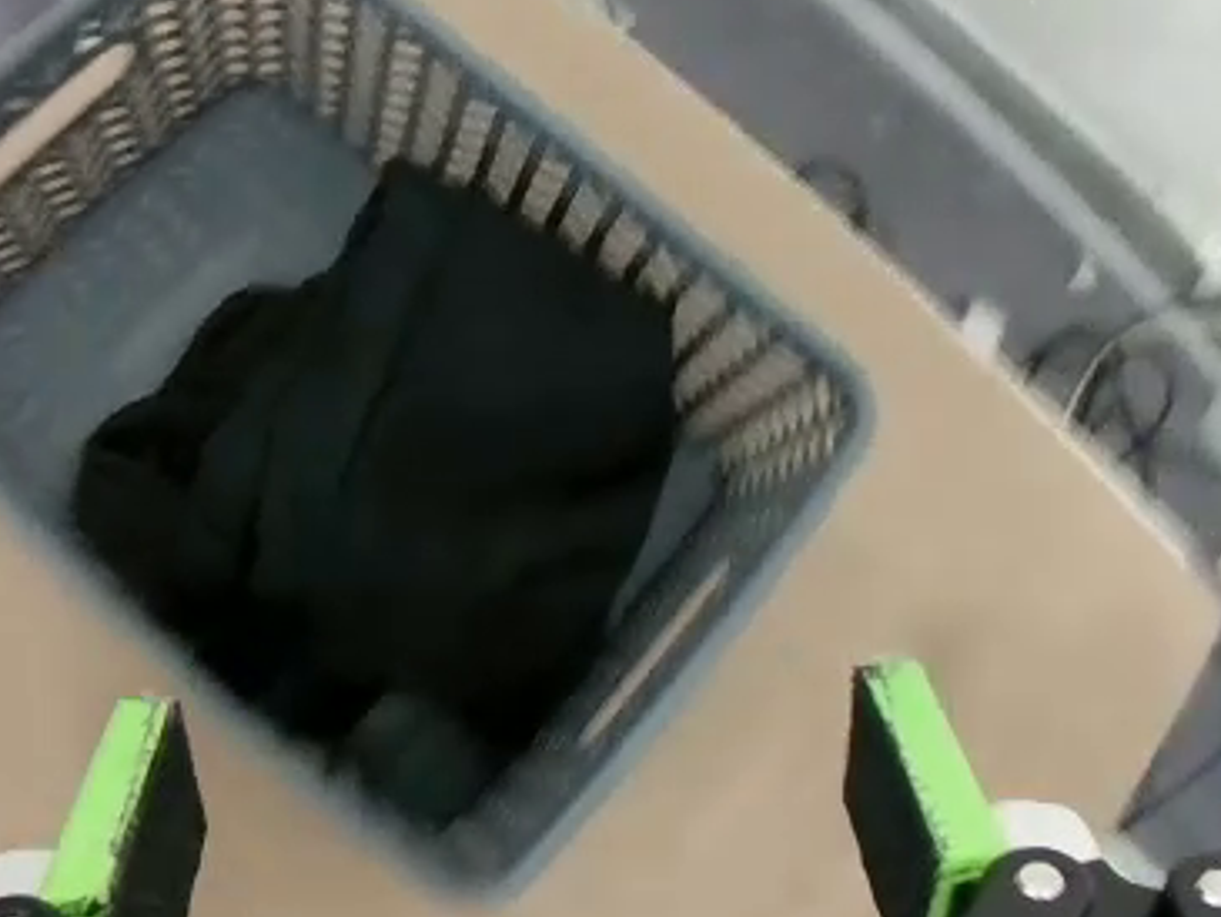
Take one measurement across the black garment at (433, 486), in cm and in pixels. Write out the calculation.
Real size ~ 19.2 cm
Edges: (215, 312), (610, 628)
Apparent size = sqrt((610 - 215)**2 + (628 - 312)**2) = 506 px
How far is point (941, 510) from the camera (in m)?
0.518
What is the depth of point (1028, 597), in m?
0.511
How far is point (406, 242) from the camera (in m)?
0.386
